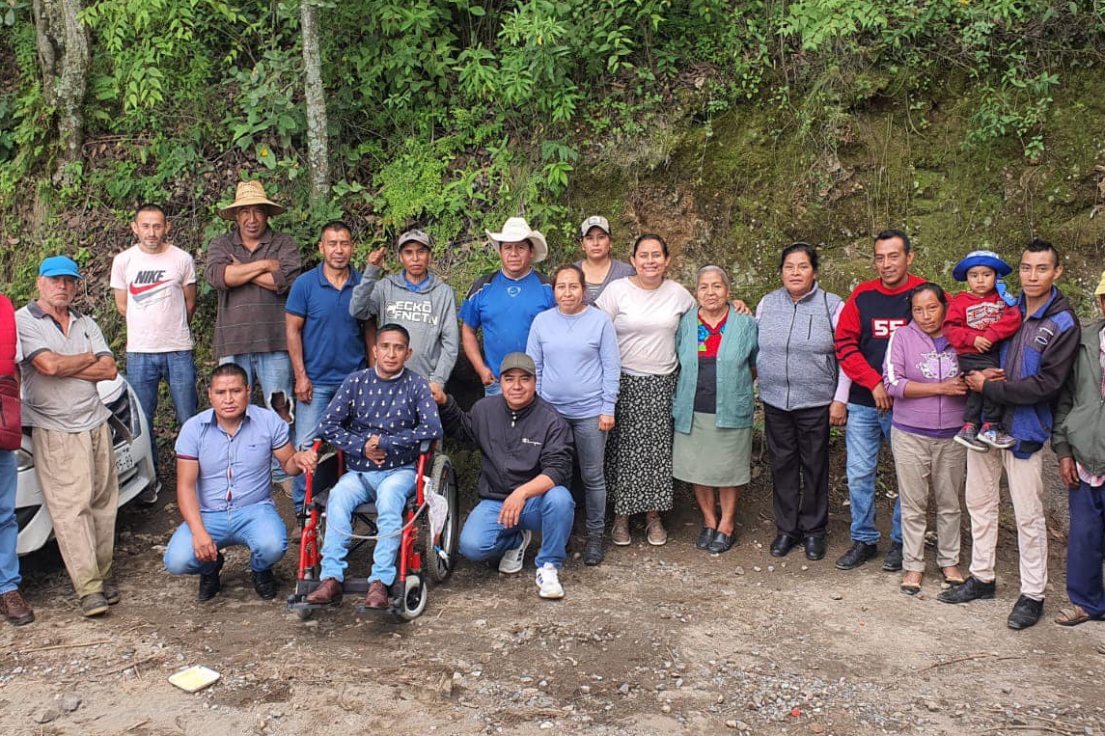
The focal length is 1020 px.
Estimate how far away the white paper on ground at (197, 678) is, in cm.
472.3
